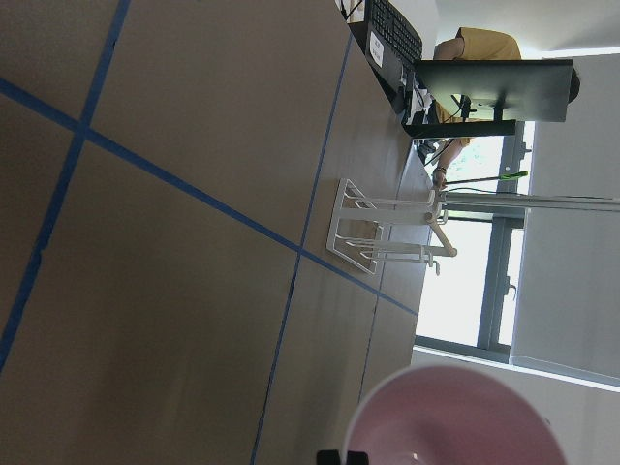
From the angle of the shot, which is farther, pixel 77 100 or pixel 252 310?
pixel 252 310

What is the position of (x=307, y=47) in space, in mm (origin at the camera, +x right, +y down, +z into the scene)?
(-4, -277, 667)

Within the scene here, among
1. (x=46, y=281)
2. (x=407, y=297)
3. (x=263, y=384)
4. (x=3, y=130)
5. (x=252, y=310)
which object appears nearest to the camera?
(x=3, y=130)

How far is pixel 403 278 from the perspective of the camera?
121.3 cm

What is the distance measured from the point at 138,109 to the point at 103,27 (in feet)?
0.235

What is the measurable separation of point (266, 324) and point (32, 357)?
331 mm

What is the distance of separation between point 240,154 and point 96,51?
0.210 metres

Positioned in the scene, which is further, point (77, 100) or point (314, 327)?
point (314, 327)

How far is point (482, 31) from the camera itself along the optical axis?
6.935 feet

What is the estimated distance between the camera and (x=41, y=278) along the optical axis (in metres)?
0.351

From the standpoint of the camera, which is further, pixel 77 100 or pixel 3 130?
pixel 77 100

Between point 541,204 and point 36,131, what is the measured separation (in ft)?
4.326

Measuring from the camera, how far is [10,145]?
322 millimetres

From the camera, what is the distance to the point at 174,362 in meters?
0.487

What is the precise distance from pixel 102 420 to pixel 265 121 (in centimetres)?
39.0

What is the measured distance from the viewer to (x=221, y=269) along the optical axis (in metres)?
0.541

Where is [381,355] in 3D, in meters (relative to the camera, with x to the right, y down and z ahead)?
(0.174, 0.295, 1.107)

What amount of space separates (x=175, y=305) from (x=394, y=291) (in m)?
0.766

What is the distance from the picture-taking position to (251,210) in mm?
583

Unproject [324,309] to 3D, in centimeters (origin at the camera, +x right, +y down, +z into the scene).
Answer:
(2.4, 13.2, 80.1)

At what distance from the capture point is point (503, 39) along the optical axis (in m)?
2.095

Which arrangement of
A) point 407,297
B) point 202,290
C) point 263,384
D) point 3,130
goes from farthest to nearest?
point 407,297 > point 263,384 > point 202,290 > point 3,130

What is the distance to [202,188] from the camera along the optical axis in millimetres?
501
